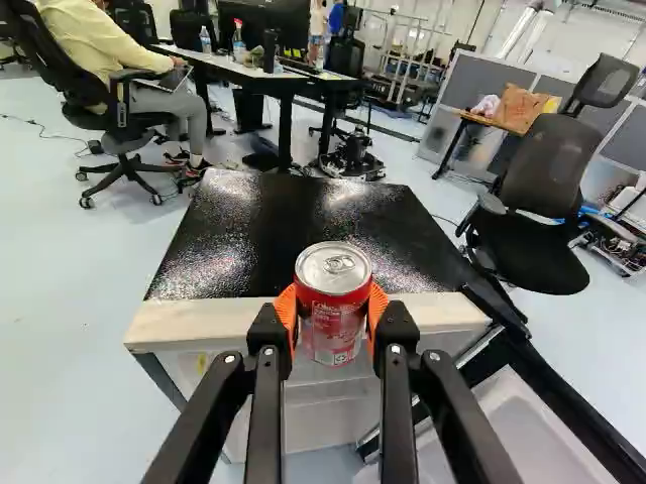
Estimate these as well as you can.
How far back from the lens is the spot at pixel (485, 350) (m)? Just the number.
0.34
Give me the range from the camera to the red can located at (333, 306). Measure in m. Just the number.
0.17
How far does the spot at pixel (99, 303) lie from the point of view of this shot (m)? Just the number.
1.05
